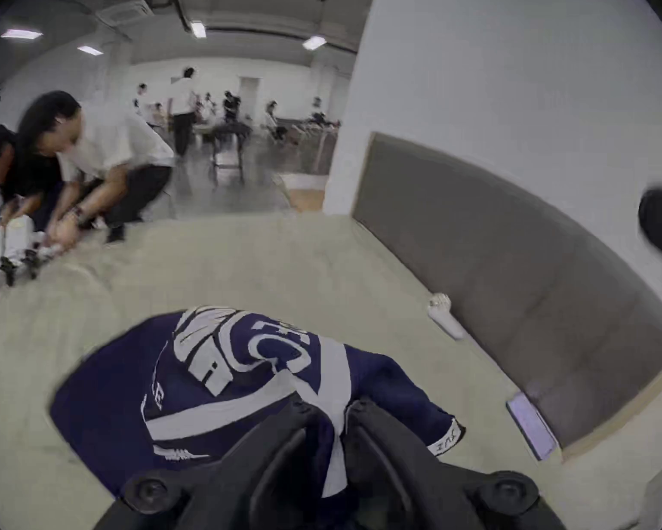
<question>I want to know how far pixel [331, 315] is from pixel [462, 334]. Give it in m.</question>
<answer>approximately 0.313 m</answer>
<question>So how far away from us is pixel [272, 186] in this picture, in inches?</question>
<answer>approximately 113.2 in</answer>
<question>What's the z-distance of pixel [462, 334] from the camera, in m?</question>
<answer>approximately 0.506 m</answer>
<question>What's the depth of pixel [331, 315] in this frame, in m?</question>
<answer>approximately 0.510 m</answer>
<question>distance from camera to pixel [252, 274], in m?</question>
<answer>approximately 0.572 m</answer>
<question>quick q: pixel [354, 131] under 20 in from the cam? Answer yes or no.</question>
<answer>no</answer>
